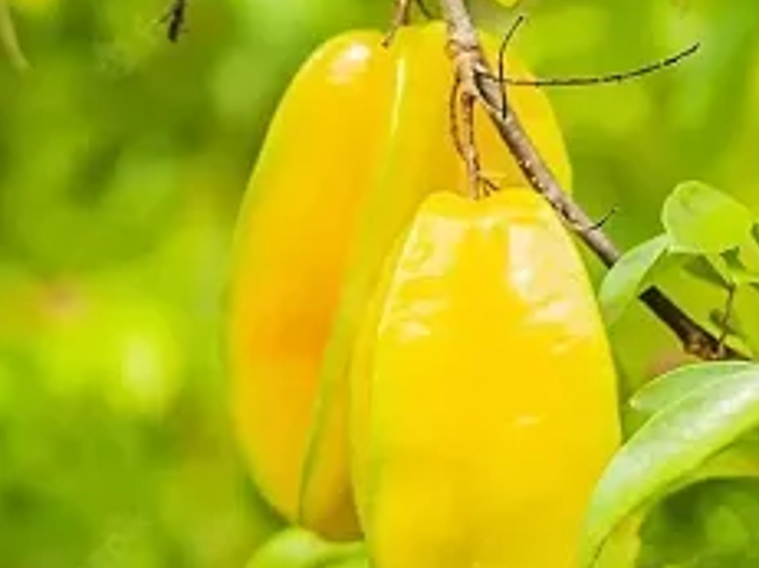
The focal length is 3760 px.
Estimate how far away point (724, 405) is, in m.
0.699
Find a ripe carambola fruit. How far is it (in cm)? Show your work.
Location: (340, 244)
Endpoints: (261, 487), (418, 27)
Size in the image = √((418 − 261)² + (487 − 27)²) = 486 px
Actual size ≈ 10.0 cm
Depth = focal length × actual size ÷ size in the image = 3760 × 10.0 ÷ 486 = 77.4 cm
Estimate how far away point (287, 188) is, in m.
0.778
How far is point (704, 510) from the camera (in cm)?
79.3
